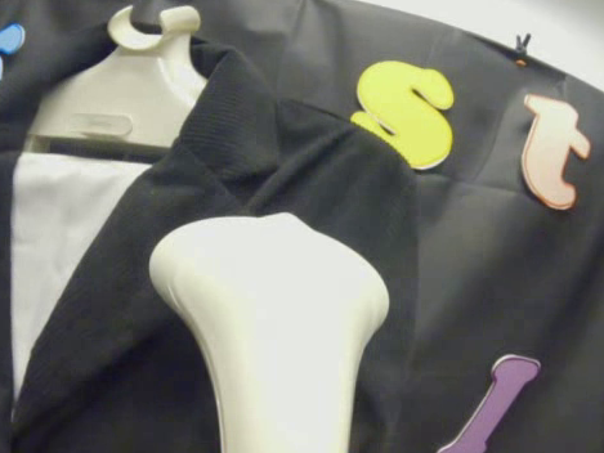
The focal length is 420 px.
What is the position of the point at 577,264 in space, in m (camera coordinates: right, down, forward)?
(0.564, 0.059, 0.733)

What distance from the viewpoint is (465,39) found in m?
0.78

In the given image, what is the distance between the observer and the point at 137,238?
19.6cm

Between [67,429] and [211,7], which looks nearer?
[67,429]

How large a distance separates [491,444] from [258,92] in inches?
32.86

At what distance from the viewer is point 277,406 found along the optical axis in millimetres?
104

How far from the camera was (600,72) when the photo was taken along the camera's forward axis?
0.83 m

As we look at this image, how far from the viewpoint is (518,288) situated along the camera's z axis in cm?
70.8

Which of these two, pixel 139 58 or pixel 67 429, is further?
pixel 139 58

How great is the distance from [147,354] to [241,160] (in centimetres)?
12.6

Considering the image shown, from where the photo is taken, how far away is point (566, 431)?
67.9 centimetres

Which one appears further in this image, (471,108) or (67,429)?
(471,108)

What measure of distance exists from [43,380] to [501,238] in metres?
0.74

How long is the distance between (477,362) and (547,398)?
229 millimetres

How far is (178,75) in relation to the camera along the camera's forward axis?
0.819 feet

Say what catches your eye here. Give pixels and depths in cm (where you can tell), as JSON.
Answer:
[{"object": "white garment steamer", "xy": [278, 377], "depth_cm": 10.9}, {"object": "white panel", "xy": [58, 238], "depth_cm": 19.9}, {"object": "black jacket", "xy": [122, 366], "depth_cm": 18.6}, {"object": "white hanger", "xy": [130, 90]}]

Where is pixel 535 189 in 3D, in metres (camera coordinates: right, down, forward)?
(0.448, -0.102, 0.733)

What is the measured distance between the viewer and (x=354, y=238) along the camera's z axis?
0.787ft
